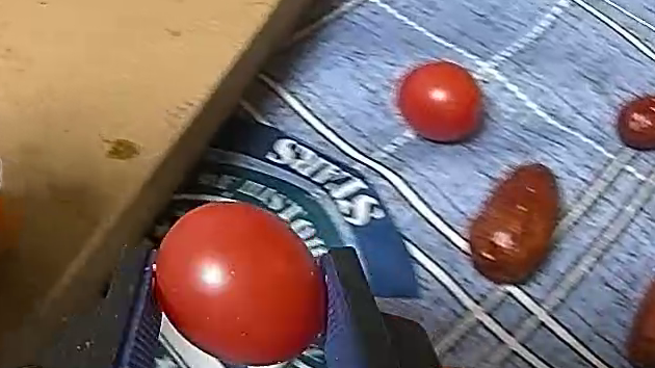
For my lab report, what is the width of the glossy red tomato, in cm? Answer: 3.3 centimeters or so.
